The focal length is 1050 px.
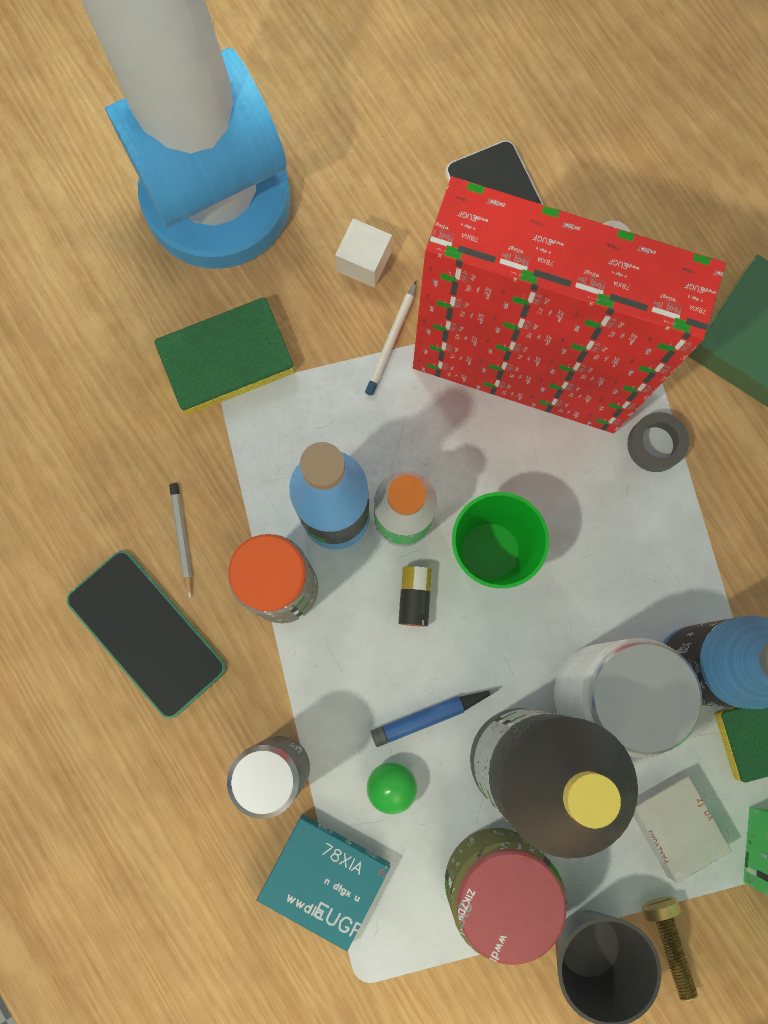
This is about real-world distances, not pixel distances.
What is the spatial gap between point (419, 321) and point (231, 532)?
0.257 m

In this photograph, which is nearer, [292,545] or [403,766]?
[292,545]

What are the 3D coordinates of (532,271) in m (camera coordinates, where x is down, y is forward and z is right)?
(-0.158, 0.692, 0.098)

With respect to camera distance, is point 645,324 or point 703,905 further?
point 703,905

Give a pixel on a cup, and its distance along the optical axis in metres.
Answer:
[500, 540], 0.930 metres

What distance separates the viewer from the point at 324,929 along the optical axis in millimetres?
857

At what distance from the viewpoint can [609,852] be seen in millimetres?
893

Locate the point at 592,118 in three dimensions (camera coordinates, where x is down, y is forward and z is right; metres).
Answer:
(-0.373, 0.999, 0.198)

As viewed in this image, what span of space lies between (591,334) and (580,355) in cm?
4.7

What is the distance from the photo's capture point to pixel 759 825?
87.0cm

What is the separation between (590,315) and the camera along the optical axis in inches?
27.92

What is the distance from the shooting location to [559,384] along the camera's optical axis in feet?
2.845

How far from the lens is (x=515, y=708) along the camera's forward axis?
2.970 feet

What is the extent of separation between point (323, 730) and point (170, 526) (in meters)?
0.225

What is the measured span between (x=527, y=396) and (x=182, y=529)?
326 mm

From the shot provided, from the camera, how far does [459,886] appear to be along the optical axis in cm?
79.6

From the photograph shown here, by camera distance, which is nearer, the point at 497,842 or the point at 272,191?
the point at 497,842

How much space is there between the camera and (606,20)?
3.330ft

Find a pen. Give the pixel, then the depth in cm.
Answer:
(390, 341), 95.5 cm
